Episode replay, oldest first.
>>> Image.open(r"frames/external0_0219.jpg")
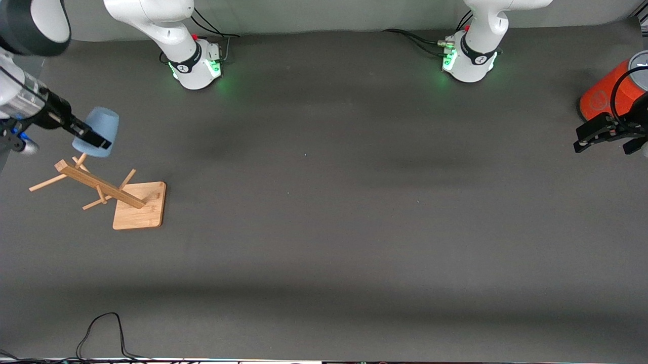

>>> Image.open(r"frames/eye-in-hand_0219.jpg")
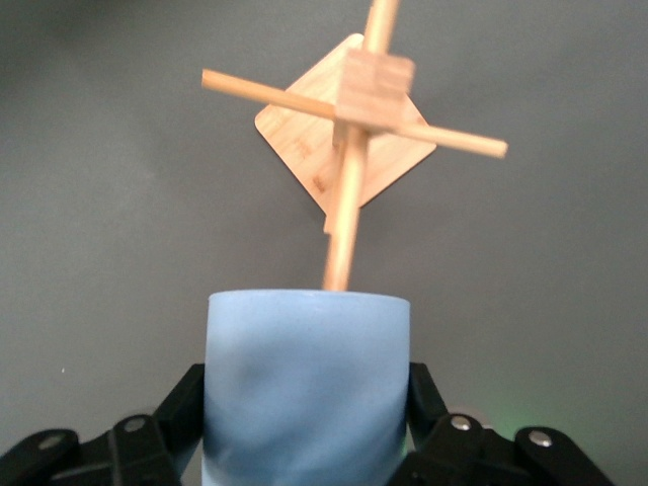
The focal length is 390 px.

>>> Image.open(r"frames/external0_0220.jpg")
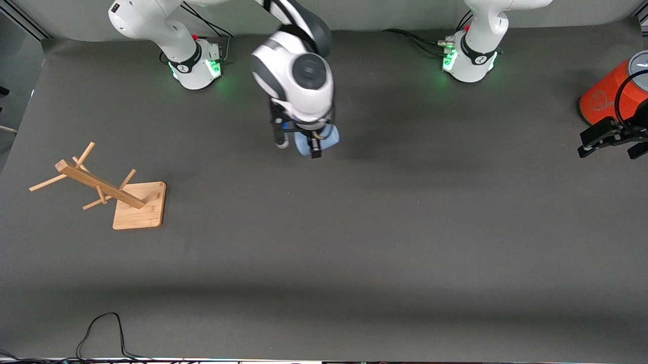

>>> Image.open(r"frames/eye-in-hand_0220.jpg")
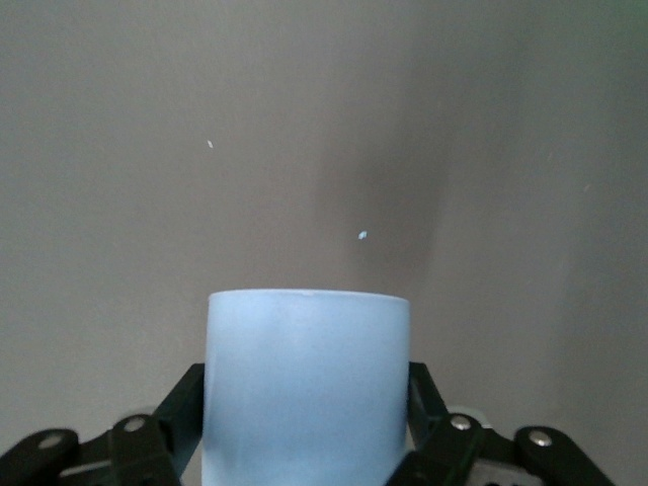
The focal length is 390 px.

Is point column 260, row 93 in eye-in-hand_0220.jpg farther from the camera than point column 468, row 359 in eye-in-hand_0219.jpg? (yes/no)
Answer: No.
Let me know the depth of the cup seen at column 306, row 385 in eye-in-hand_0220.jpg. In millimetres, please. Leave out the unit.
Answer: 114
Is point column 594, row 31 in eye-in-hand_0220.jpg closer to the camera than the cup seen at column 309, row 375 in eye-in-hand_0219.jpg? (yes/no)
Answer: No.
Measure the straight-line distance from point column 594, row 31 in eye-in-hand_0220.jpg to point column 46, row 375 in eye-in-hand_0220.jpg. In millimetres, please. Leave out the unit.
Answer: 567
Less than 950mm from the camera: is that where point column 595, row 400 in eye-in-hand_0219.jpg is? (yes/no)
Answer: Yes.
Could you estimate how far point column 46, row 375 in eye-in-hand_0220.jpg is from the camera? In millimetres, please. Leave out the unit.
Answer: 318
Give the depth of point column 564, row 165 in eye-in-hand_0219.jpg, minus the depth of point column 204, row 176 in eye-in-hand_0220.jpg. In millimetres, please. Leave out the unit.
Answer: 157
